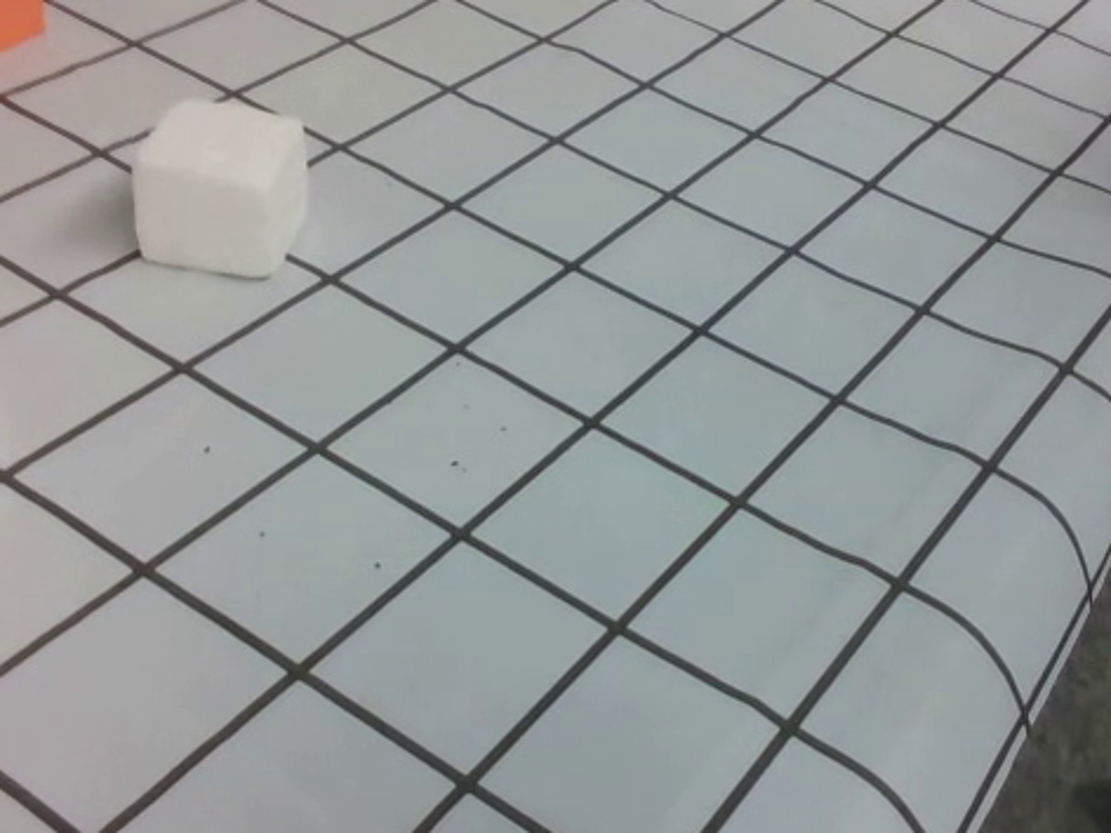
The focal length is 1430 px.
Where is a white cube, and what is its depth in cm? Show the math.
Location: (222, 168)
Opposite edges: (136, 175), (306, 199)
Size in pixels = √((306 - 136)² + (199 - 175)²) = 172 px
Real size ≈ 4.4 cm
Depth = focal length × real size / size in pixels = 1430 × 4.4 / 172 = 36.6 cm
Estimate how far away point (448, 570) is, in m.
0.299
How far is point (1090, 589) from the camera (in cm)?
33.8
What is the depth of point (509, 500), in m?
0.317
